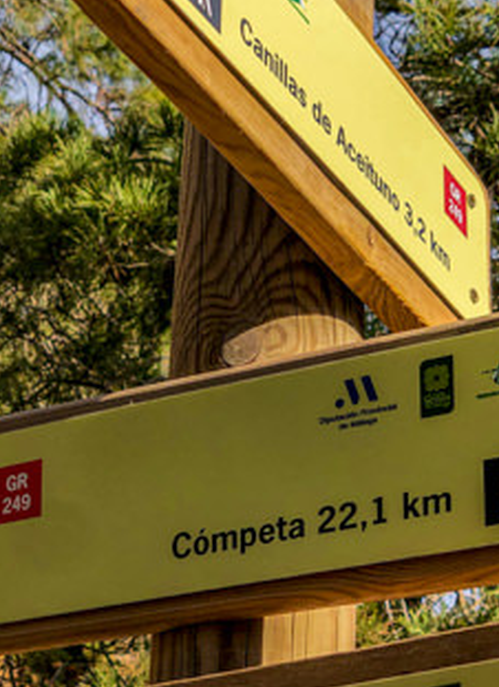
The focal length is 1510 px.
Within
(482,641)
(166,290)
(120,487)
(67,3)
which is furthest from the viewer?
(67,3)

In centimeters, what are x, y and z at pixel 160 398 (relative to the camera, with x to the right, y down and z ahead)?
(-10, 6, 174)

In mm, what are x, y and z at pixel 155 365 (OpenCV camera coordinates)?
(-375, 87, 6046)

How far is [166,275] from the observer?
19.7 feet

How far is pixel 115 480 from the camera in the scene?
172 cm

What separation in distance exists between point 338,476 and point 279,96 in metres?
0.42

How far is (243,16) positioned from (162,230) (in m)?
4.33

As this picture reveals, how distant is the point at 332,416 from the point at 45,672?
16.6 feet

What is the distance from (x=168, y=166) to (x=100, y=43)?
261 centimetres

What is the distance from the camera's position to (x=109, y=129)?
7.32 metres

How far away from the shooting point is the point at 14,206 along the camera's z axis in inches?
250

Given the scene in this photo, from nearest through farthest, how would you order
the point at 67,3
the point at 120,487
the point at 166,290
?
the point at 120,487 < the point at 166,290 < the point at 67,3

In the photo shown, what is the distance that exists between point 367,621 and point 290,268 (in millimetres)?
3624

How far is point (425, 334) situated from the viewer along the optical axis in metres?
1.62

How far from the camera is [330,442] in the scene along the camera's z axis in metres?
1.62

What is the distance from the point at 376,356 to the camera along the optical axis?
5.36ft

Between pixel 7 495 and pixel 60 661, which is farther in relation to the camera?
pixel 60 661

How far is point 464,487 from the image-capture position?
1519mm

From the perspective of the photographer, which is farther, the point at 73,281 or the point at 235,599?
the point at 73,281

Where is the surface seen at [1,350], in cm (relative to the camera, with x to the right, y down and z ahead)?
(-105, 3, 642)

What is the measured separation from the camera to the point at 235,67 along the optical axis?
156cm

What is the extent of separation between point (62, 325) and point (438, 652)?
4.88 metres

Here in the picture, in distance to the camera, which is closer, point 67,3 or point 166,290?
point 166,290
